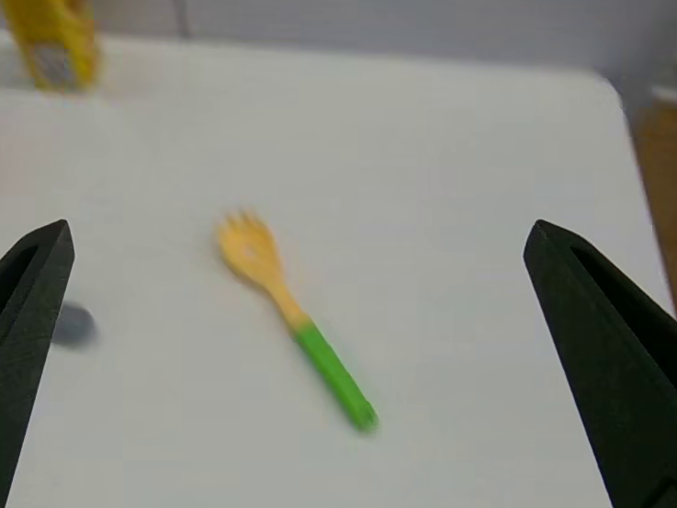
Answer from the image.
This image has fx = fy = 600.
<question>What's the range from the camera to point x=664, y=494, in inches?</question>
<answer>around 3.4 in</answer>
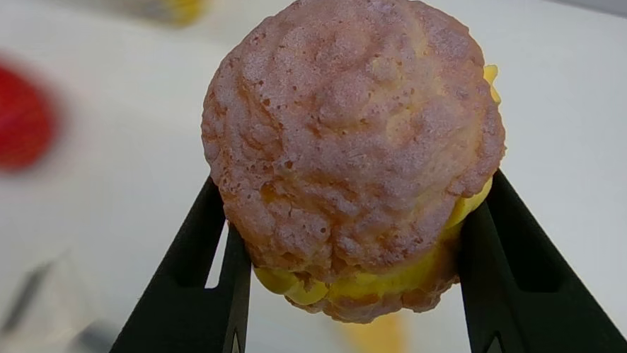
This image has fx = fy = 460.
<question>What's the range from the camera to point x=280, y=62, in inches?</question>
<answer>around 3.8 in</answer>
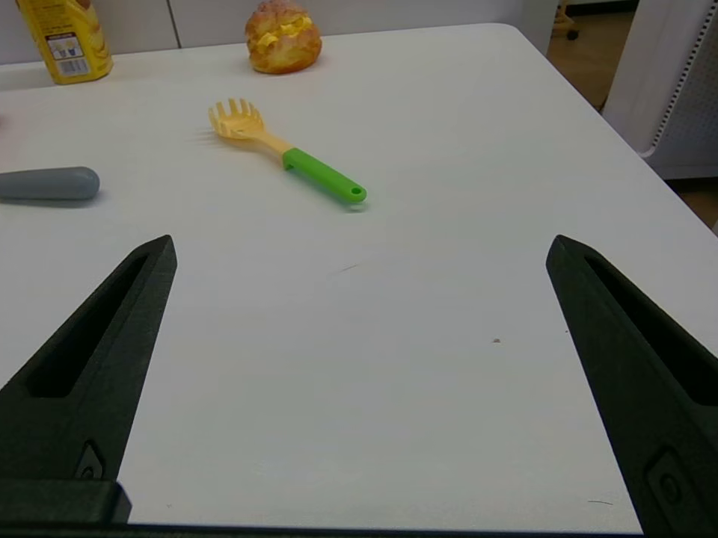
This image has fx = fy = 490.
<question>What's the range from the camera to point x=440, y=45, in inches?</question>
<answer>around 21.7 in</answer>
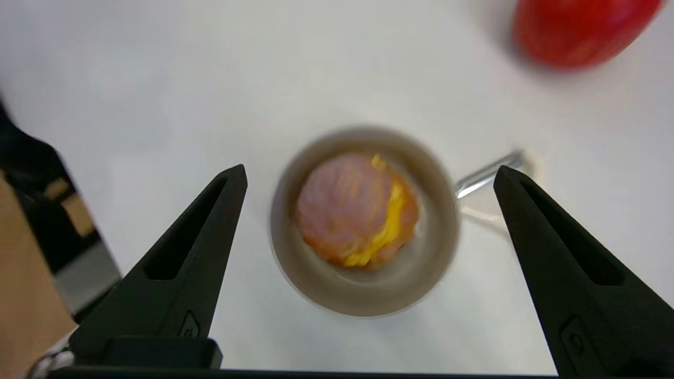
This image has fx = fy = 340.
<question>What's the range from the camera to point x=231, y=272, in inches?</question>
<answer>around 10.4 in</answer>
